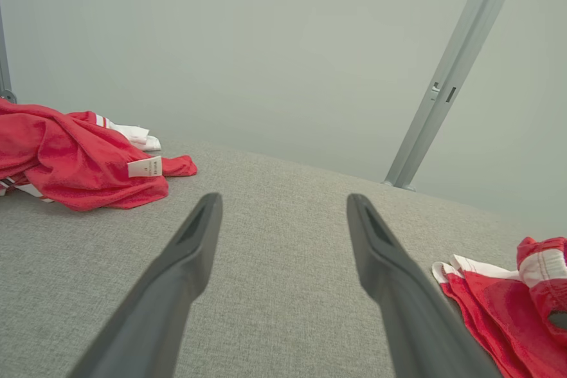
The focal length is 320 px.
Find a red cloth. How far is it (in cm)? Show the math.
Pixel: (7, 146)
Opposite edges: (41, 193), (50, 108)
Apparent size = √((50 - 41)² + (193 - 108)²) = 85 px
Physical size ≈ 7.2 cm
Distance from the camera = focal length · physical size / apparent size = 320 · 7.2 / 85 = 27.1 cm
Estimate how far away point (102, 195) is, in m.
0.279
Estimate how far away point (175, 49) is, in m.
0.691
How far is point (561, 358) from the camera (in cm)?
22.4
